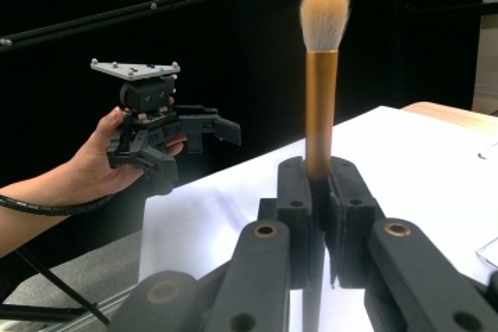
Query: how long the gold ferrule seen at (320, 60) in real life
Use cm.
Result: The longest measurement of the gold ferrule seen at (320, 60) is around 3.7 centimetres.
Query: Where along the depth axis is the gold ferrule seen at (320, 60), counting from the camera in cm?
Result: From the lens, the gold ferrule seen at (320, 60) is about 7.9 centimetres away.
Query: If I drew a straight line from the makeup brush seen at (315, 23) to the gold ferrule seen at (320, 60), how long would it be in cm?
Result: Straight-line distance, the makeup brush seen at (315, 23) to the gold ferrule seen at (320, 60): 0.9 centimetres.
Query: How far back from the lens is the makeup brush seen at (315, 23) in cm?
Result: In this image, the depth of the makeup brush seen at (315, 23) is roughly 7.5 centimetres.
